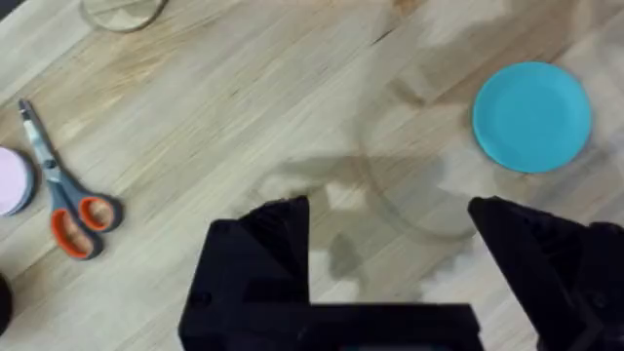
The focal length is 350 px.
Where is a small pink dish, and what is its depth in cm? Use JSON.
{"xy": [15, 182], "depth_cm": 41.1}
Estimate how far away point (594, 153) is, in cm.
36.3
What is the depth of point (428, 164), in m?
0.379
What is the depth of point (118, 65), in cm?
42.1
